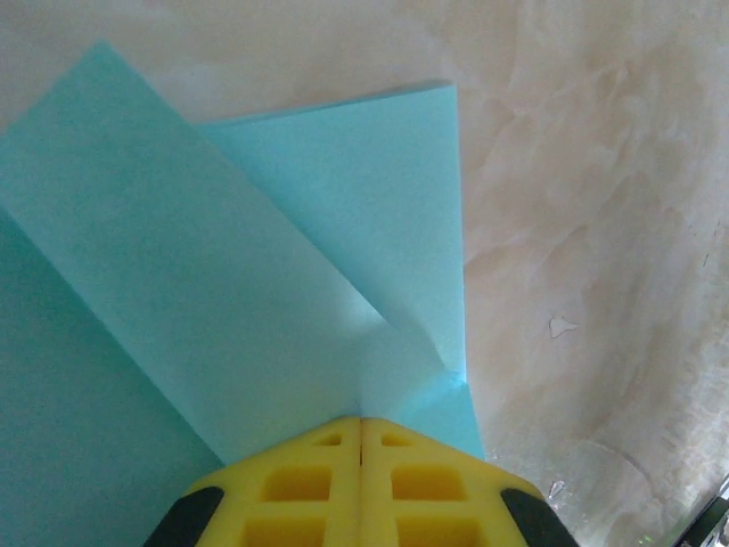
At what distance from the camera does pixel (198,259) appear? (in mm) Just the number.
64

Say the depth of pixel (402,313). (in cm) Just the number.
9.2

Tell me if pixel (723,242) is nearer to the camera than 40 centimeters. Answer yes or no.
yes

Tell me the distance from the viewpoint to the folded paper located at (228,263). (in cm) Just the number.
6.7

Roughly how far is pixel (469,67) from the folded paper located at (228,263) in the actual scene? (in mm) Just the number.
60

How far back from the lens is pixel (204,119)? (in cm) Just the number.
6.1

